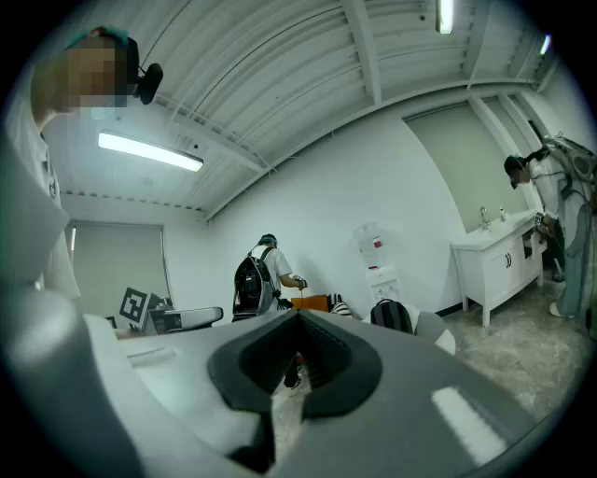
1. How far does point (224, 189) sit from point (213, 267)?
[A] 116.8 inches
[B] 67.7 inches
[B] 67.7 inches
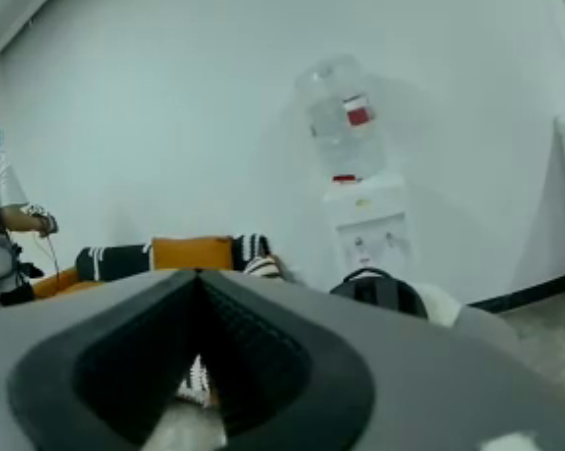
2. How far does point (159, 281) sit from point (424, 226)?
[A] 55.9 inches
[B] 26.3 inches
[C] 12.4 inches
[A] 55.9 inches
